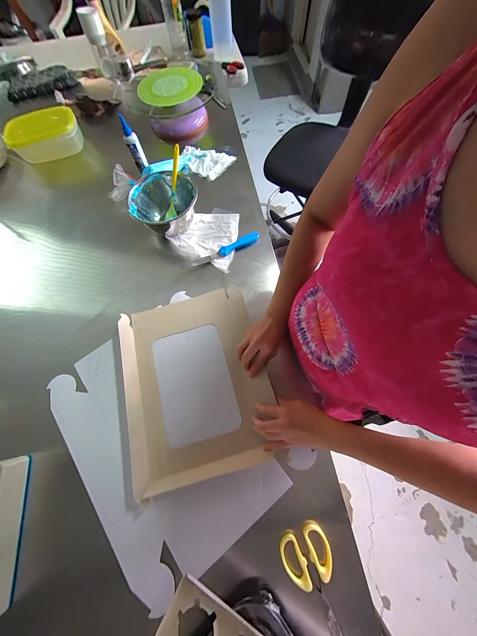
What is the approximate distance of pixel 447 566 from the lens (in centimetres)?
92.3

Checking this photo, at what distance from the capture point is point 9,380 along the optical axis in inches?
21.32

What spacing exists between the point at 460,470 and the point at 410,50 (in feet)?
1.383

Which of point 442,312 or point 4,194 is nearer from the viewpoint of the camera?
point 442,312

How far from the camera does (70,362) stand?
23.83 inches

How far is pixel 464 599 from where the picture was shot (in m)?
0.878

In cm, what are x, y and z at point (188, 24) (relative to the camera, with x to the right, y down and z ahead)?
(-20.6, -120.3, 88.6)

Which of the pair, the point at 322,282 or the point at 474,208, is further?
the point at 322,282

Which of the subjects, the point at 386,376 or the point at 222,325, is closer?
the point at 386,376

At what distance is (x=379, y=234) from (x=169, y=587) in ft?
1.876

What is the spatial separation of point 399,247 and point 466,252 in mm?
40

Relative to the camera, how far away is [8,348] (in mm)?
537

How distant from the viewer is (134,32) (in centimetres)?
122.1

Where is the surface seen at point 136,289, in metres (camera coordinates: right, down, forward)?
(-0.266, -0.074, 0.562)

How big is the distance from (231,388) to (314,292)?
277 mm

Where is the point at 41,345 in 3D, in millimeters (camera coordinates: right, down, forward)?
(-523, 72, 574)

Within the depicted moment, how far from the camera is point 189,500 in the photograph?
40.0 cm

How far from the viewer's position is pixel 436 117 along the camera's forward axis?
144 mm

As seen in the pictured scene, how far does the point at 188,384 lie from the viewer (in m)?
0.480

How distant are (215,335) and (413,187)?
41.1 cm

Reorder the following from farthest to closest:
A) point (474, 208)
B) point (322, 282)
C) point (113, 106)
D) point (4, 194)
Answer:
point (113, 106), point (4, 194), point (322, 282), point (474, 208)

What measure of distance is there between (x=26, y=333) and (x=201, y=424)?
514 millimetres

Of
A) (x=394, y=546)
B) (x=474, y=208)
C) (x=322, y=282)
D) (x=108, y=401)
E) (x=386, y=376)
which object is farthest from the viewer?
(x=394, y=546)
